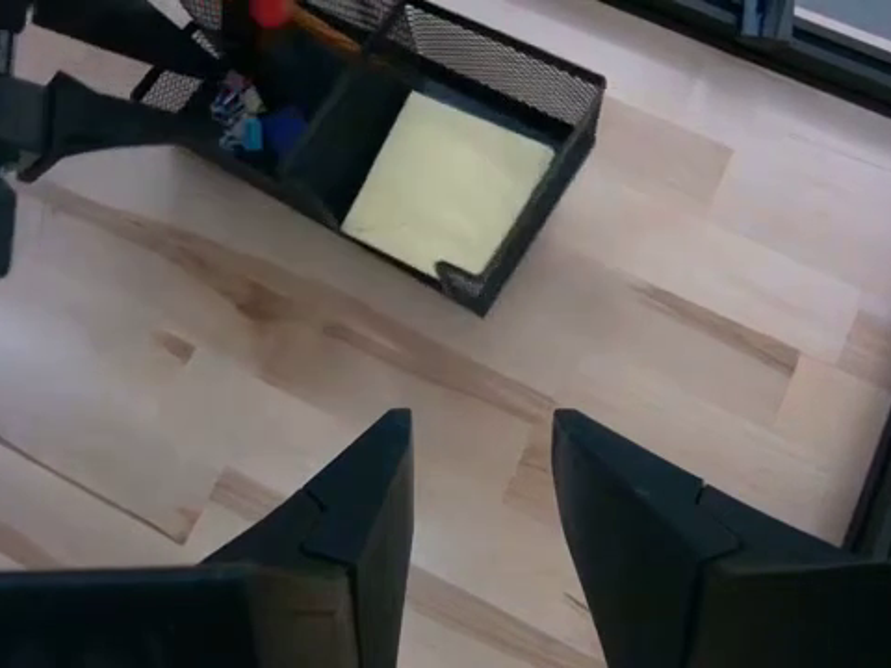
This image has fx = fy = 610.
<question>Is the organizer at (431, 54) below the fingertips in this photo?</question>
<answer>no</answer>
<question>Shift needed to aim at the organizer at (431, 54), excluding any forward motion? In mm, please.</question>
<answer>left 15 millimetres; up 80 millimetres</answer>
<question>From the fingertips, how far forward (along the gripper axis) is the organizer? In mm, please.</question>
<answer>around 245 millimetres</answer>
